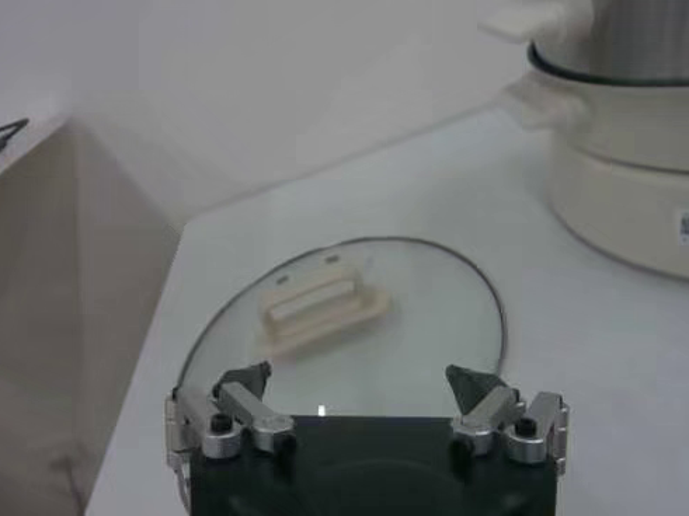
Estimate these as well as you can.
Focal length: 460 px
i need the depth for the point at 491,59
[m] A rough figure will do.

0.63

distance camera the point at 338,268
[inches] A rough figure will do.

14

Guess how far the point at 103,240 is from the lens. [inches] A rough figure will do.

28

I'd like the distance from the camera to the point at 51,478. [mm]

1007

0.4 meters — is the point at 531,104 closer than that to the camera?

Yes.

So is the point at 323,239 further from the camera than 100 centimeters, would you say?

No.

